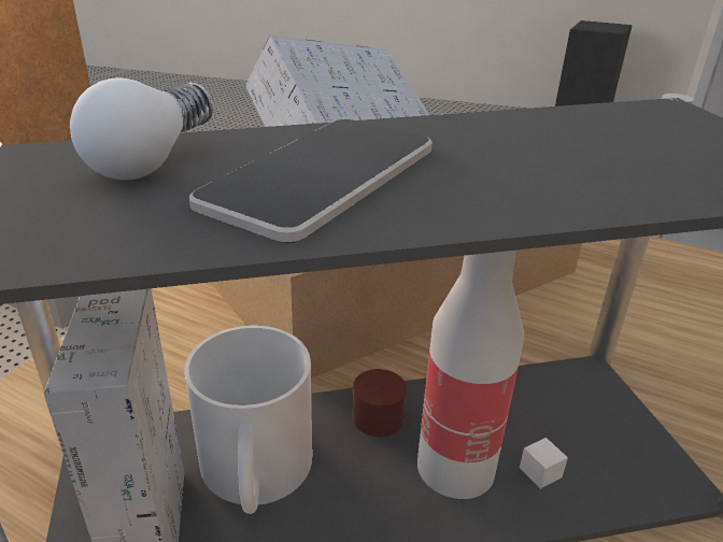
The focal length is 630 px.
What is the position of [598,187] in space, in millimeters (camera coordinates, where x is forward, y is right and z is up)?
(352, 128, 45)

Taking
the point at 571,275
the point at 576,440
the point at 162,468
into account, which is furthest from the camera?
the point at 571,275

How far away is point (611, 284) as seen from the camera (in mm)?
580

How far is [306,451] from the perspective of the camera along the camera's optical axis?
472mm

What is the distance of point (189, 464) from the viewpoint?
492 millimetres

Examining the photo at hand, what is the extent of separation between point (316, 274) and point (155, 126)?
23.7 centimetres

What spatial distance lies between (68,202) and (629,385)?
1.674 feet

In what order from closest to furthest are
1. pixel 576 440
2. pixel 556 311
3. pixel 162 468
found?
1. pixel 162 468
2. pixel 576 440
3. pixel 556 311

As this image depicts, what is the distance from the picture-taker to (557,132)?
42.4cm

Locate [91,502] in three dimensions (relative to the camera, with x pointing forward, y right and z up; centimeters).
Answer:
(34.7, -15.3, -13.2)

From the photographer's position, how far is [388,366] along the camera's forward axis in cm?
61.2

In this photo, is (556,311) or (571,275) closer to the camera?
(556,311)

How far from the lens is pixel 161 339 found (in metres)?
0.634

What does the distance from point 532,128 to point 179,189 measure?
23.8cm

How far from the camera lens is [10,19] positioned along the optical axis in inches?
64.98

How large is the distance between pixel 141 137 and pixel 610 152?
0.277 meters

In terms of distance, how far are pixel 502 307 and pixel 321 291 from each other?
19.3cm

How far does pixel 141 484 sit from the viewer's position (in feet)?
1.133

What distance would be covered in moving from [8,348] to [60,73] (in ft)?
2.764

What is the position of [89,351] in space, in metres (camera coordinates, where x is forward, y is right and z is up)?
(0.328, -0.146, -0.043)

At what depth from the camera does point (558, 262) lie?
2.425 ft

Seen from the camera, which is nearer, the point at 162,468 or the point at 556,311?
the point at 162,468

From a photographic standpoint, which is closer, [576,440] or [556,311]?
[576,440]
